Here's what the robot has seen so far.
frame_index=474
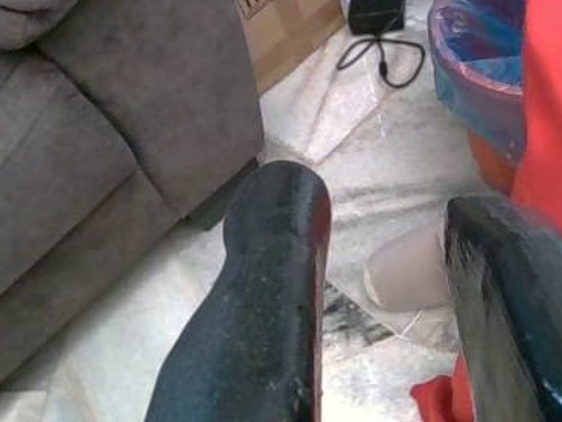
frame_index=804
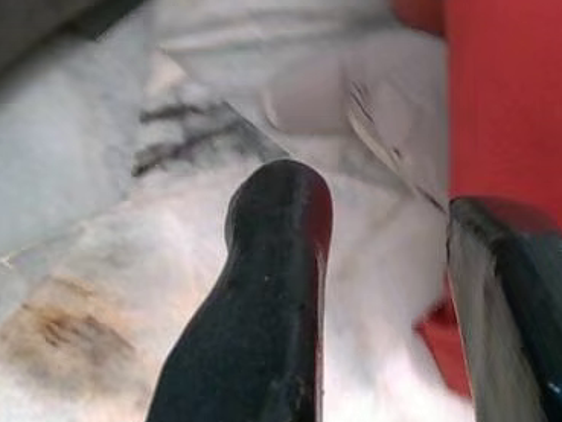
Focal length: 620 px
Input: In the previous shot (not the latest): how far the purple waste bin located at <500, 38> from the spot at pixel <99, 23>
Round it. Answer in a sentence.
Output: Taking depth into account, the purple waste bin located at <500, 38> and the spot at pixel <99, 23> are 47 centimetres apart.
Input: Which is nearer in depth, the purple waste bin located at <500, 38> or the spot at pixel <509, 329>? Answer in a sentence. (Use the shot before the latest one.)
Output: Between the purple waste bin located at <500, 38> and the spot at pixel <509, 329>, the one more in the foreground is the spot at pixel <509, 329>.
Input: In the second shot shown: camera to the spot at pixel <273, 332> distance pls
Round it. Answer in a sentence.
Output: The spot at pixel <273, 332> is at a depth of 6 centimetres.
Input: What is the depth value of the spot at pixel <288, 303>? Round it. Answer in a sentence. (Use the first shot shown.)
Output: The z-distance from the camera to the spot at pixel <288, 303> is 7 centimetres.
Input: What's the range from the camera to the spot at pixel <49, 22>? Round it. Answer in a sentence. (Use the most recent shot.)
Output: The distance from the camera to the spot at pixel <49, 22> is 78 centimetres.
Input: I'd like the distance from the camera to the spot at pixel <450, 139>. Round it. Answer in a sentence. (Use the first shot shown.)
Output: The scene depth at the spot at pixel <450, 139> is 93 centimetres.
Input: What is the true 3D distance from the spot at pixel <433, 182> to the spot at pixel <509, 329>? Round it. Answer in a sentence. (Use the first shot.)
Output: The vector from the spot at pixel <433, 182> to the spot at pixel <509, 329> has a length of 86 centimetres.
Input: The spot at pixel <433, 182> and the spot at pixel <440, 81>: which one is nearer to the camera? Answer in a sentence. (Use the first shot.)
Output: Comparing the spot at pixel <433, 182> and the spot at pixel <440, 81>, the smaller distance from the camera belongs to the spot at pixel <440, 81>.
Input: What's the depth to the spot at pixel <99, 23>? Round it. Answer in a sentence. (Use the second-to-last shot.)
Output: The range from the camera to the spot at pixel <99, 23> is 65 centimetres.
